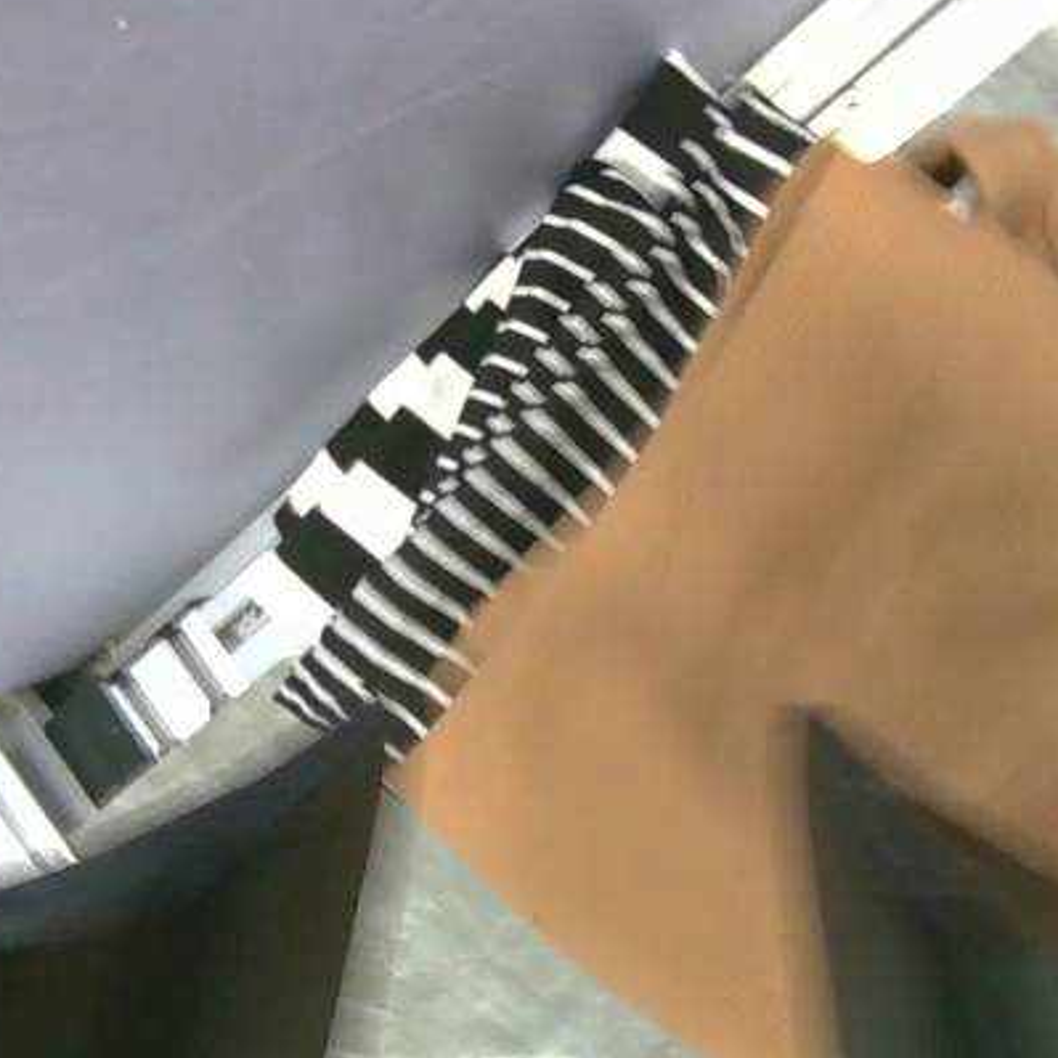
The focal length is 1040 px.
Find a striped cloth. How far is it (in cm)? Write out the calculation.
Position in the image: (589, 316)
Endpoints: (288, 706), (757, 96)
Span in the image = sqrt((757 - 288)**2 + (706 - 96)**2) = 769 px
Real span ~ 18.2 cm
Depth = focal length * real span / span in the image = 1040 * 18.2 / 769 = 24.6 cm
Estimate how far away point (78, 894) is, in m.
0.078
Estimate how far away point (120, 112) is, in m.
0.166
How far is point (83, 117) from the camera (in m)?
0.163
